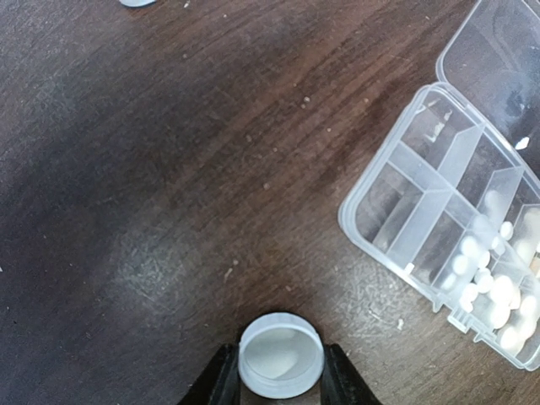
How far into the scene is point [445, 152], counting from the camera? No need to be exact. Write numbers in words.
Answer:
Nine centimetres
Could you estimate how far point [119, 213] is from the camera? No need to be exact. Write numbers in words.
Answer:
Ten centimetres
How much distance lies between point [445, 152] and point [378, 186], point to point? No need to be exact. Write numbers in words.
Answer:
Three centimetres
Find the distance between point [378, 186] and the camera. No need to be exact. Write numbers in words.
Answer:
Ten centimetres
